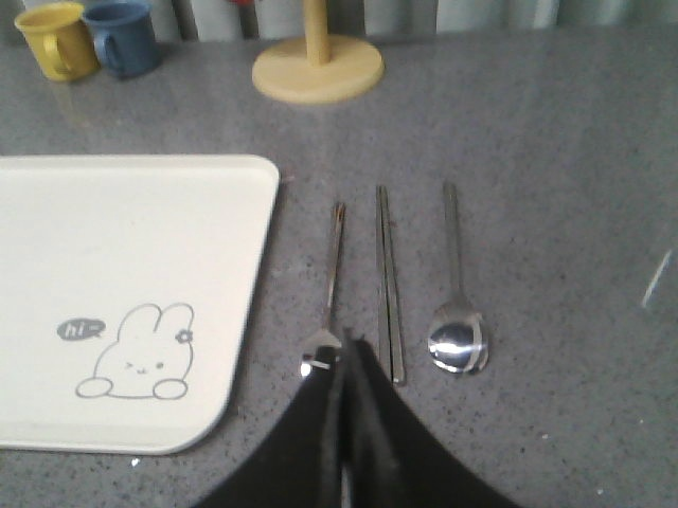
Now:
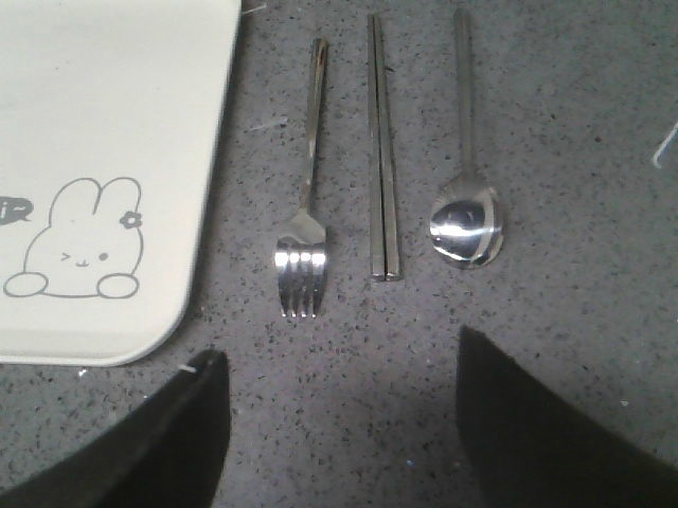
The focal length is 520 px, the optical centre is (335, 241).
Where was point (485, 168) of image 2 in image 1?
[472, 298]
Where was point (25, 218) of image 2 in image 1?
[98, 335]
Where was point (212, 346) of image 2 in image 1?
[246, 440]
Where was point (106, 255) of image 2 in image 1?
[162, 364]
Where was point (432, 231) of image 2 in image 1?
[430, 346]
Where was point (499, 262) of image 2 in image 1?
[487, 372]
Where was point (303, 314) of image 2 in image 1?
hidden
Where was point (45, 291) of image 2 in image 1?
[109, 393]
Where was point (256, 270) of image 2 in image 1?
[284, 377]
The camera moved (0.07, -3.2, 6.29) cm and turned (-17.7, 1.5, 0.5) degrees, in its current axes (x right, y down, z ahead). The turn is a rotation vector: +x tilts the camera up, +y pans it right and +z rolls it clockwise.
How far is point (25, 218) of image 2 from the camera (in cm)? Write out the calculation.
Match in image 1: (98, 335)
Lens distortion: small
With the camera's turn undone = (98, 335) rotated by (17.7, -1.5, -0.5) degrees = (83, 175)
Disparity in x = 83 − 25 = 58 px
Pixels from centre = 83 − 335 = -252 px
Depth = (focal length × move right − pixels from centre × move ahead) ÷ disparity = (520 × 0.07 − (-252) × 6.29) ÷ 58 = (36.4 − (-1585.08)) ÷ 58 = 1621.48 ÷ 58 = 28.0 cm
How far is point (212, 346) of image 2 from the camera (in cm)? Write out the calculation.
Match in image 1: (246, 440)
Lens distortion: small
With the camera's turn undone = (246, 440) rotated by (17.7, -1.5, -0.5) degrees = (239, 272)
Disparity in y = 272 − 346 = -74 px
Pixels from centre = 272 − 241 = 31 px
Depth = (focal length × move down − pixels from centre × move ahead) ÷ disparity = (520 × (-3.2) − 31 × 6.29) ÷ (-74) = (-1664 − 194.99) ÷ (-74) = -1858.99 ÷ (-74) = 25.1 cm
